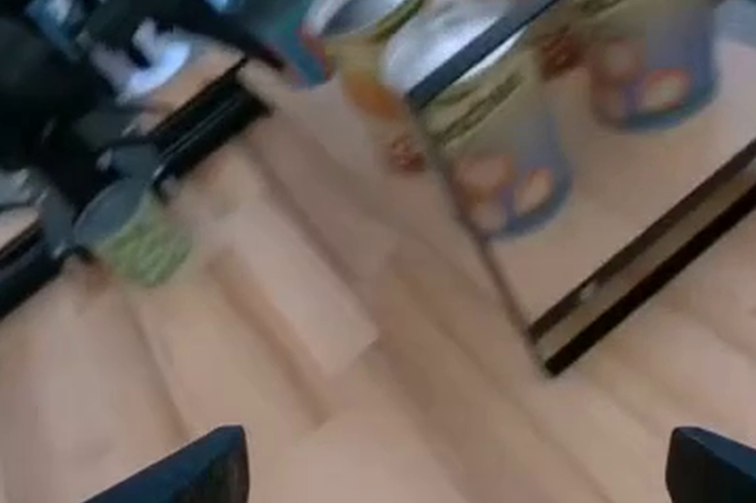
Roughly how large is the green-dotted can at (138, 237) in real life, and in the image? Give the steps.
Physical size ≈ 8.1 cm
Opposite edges: (98, 197), (173, 271)
Size in the image = √((173 - 98)² + (271 - 197)²) = 105 px
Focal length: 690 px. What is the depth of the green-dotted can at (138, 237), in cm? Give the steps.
Distance from the camera = focal length · physical size / size in the image = 690 · 8.1 / 105 = 53.2 cm
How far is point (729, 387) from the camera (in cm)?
31.6
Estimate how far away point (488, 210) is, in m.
0.342
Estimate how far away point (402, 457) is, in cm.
36.5
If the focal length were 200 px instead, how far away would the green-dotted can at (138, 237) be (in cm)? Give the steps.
Distance from the camera = focal length · physical size / size in the image = 200 · 8.1 / 105 = 15.4 cm
